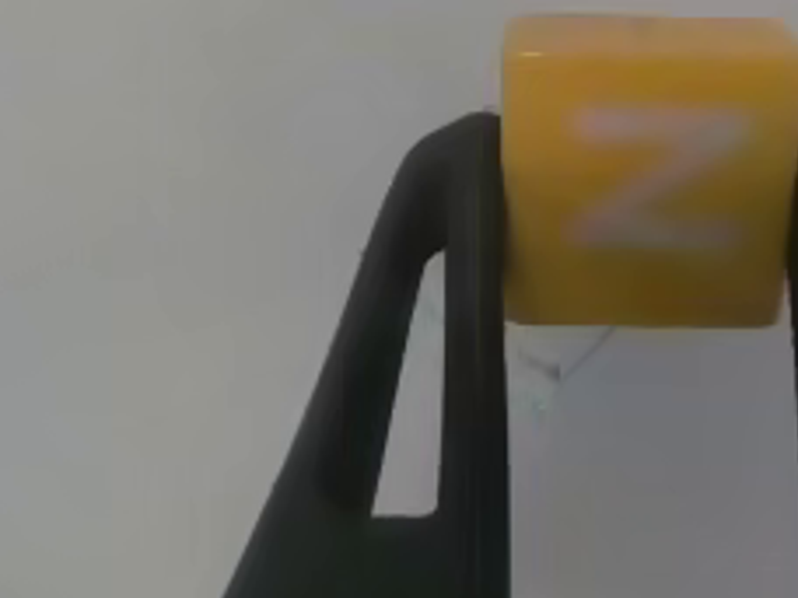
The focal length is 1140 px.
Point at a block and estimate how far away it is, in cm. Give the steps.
Pixel: (649, 117)
Edges: (507, 168), (794, 174)
Span in the image = sqrt((794 - 507)^2 + (174 - 168)^2) = 287 px
True span ≈ 2.8 cm
Depth = focal length * true span / span in the image = 1140 * 2.8 / 287 = 11.1 cm
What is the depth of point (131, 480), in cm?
22.9
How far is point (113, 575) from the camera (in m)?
0.235
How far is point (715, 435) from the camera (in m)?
0.229
